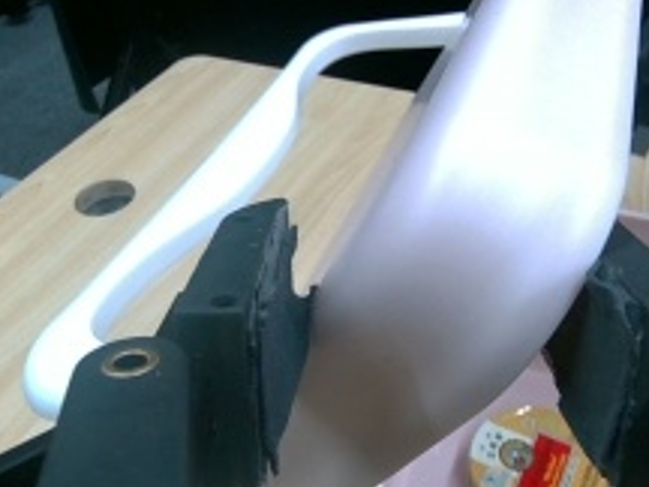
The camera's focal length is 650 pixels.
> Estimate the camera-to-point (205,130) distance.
616 millimeters
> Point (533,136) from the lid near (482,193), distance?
12 millimeters
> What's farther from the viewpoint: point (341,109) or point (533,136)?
point (341,109)
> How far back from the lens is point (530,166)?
86 millimeters
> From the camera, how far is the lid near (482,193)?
85 millimeters
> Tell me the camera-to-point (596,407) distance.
87 millimeters
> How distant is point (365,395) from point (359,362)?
6 millimeters
